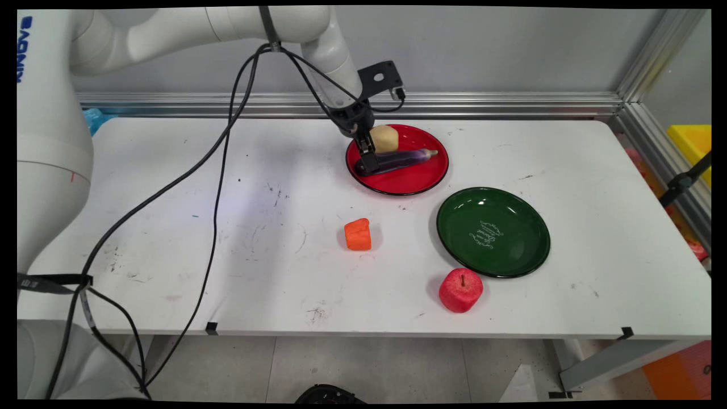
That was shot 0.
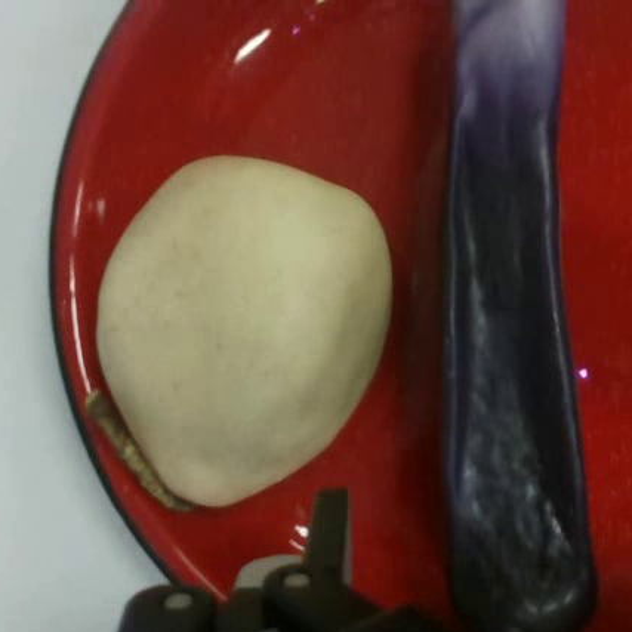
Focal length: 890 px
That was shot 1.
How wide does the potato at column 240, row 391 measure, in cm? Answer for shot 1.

7.2 cm

